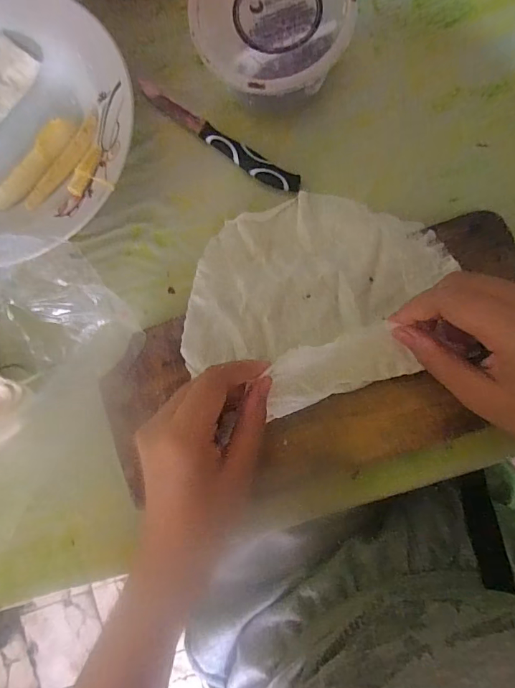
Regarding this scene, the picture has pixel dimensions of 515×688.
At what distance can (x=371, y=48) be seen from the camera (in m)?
0.312

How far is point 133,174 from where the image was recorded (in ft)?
1.055

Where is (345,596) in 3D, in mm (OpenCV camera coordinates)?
(76, 219, 355)

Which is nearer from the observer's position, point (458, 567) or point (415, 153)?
point (415, 153)

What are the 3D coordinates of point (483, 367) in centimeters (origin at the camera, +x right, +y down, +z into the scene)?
(12.8, 1.3, 23.1)

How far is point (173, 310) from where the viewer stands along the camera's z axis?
1.005 feet

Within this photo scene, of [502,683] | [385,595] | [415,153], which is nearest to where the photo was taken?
[502,683]

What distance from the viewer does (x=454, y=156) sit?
0.974ft

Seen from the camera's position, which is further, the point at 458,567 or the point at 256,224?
the point at 458,567

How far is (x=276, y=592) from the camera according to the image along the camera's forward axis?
0.389 metres

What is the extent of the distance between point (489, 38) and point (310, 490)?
0.356m

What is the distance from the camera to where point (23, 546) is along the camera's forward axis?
0.984 feet

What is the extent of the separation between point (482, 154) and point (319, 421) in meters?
0.224

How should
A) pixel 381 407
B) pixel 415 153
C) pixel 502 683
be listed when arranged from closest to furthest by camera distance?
pixel 502 683 < pixel 381 407 < pixel 415 153

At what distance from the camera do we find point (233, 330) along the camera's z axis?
0.922 feet

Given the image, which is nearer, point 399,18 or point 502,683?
point 502,683

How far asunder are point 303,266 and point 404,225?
76mm

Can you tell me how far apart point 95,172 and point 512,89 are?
1.009 feet

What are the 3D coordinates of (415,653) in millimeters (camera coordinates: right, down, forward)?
(90, 175, 231)

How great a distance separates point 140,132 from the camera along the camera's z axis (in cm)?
32.1

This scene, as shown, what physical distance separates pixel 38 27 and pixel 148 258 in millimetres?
193

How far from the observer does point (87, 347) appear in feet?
0.967

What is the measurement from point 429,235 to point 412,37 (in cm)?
16.2
